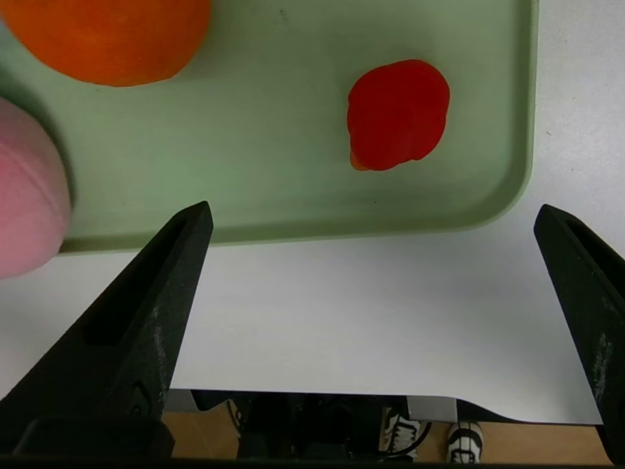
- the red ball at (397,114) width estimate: 2 inches
